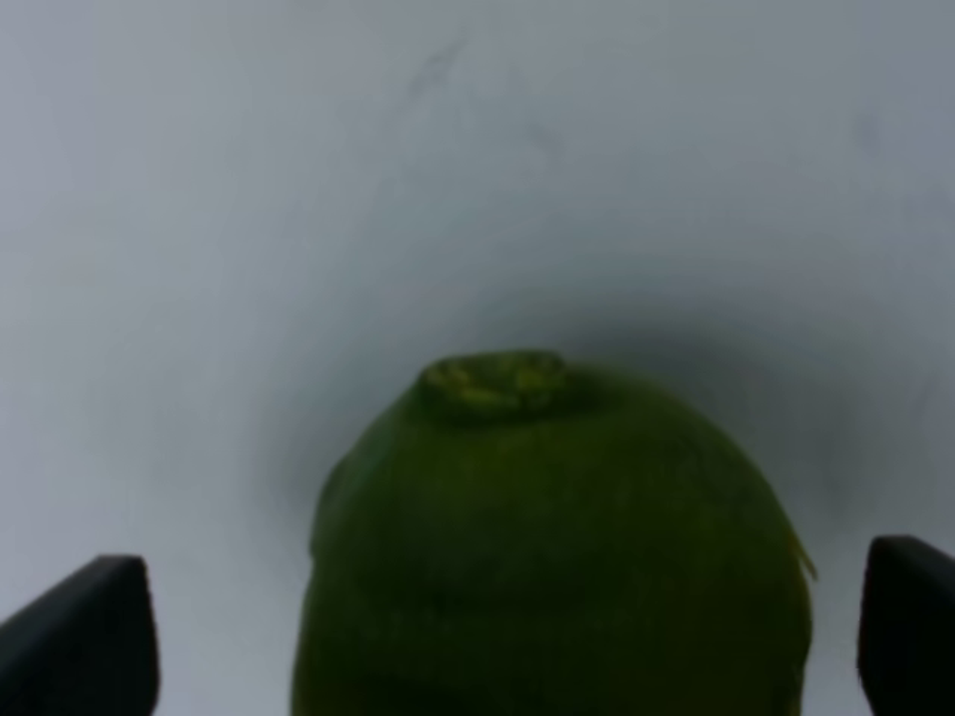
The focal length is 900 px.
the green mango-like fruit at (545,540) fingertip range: 1.1 inches.
